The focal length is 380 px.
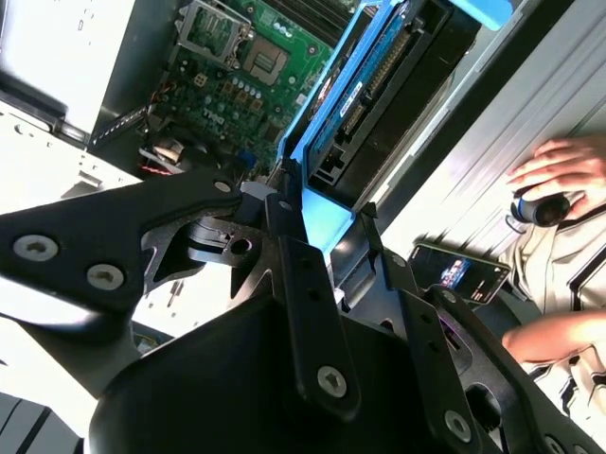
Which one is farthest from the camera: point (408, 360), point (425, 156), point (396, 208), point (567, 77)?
point (567, 77)

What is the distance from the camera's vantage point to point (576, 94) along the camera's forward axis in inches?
17.26

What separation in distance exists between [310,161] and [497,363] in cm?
10.0

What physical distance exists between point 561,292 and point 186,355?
66.4 centimetres

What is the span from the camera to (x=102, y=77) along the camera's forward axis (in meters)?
0.287

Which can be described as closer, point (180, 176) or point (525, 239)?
point (180, 176)

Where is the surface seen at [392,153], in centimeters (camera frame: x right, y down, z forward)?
(3.6, -2.8, 14.7)

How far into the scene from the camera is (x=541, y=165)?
1.493ft

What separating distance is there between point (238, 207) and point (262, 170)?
36.8 cm

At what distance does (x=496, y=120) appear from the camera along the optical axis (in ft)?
1.494

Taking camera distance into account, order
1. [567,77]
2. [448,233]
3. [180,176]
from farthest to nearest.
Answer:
[448,233] > [567,77] > [180,176]

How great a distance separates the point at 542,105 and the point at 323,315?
1.617 feet

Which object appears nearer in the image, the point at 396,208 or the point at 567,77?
the point at 396,208

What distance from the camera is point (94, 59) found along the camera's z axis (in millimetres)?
280

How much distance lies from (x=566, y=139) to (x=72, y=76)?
1.732 feet

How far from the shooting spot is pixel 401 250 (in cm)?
54.8

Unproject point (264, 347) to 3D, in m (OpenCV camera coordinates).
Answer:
(-0.007, 0.024, 0.072)

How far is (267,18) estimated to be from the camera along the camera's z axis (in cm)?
38.8

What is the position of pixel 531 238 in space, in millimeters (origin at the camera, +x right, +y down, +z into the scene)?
(341, 20, 550)

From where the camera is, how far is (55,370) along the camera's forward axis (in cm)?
6.1

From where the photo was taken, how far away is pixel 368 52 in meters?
0.140

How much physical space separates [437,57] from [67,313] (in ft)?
0.437
